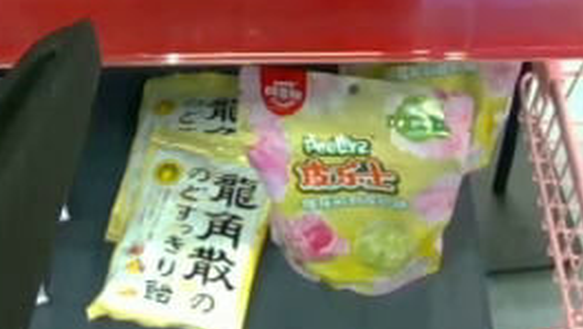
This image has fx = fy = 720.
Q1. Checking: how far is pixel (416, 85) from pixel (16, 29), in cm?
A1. about 30.1 cm

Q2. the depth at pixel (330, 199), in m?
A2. about 0.560 m

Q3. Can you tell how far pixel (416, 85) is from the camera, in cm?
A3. about 50.9 cm

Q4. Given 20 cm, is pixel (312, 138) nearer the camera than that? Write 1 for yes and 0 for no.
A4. 0

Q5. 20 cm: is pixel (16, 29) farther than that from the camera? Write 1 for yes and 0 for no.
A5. 1

